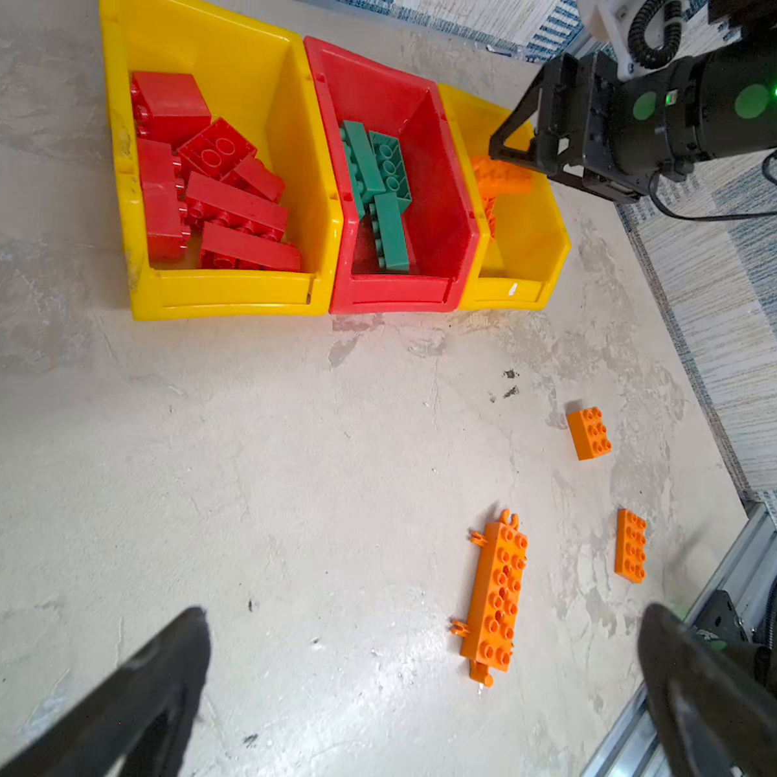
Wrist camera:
Measured against the claw, the orange plastic brick seen at x=501, y=564 lies right.
The red bin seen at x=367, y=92 lies ahead of the gripper tips, along the gripper axis, by 35.6 centimetres.
The side-to-side move that centers the gripper on the red bin is 4.0 centimetres to the left.
The approach-axis offset between the TCP and the orange plastic brick seen at x=501, y=564 is 18.7 centimetres.
To line the gripper up with the red bin in its own frame, it must move 12.1 centimetres up.
